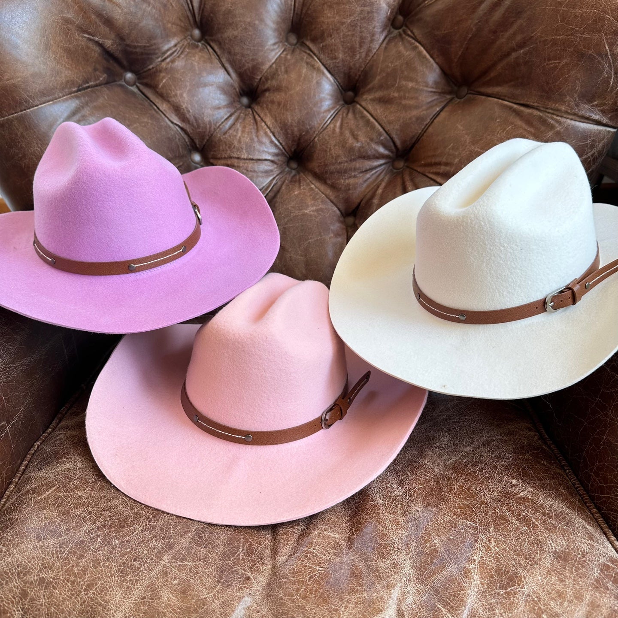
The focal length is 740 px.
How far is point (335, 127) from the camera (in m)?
0.93
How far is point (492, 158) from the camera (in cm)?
74.6
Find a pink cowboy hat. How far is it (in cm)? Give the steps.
Location: (246, 411)
Edge pixels: (86, 426), (425, 397)
Span in the image = √((425 - 86)² + (426 - 397)²) = 340 px
Real span ≈ 35.0 cm
Depth = focal length · real span / span in the image = 740 · 35.0 / 340 = 76.2 cm
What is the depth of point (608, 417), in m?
0.71
